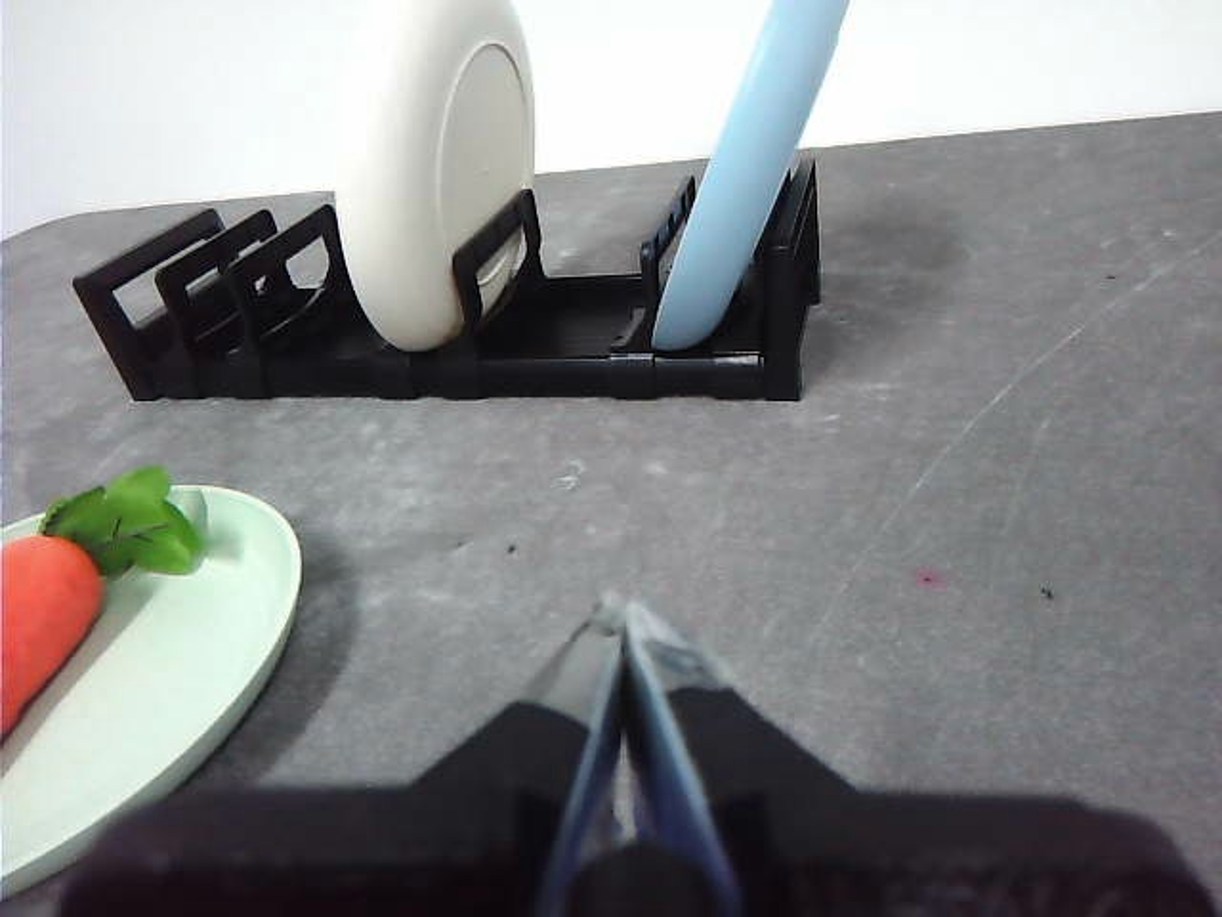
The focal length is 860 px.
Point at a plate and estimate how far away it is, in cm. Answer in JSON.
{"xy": [795, 46], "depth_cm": 29.8}
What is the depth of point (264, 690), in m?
0.303
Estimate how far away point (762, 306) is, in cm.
39.5
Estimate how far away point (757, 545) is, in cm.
32.5
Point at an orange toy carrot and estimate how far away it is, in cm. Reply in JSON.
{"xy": [117, 526], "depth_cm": 35.1}
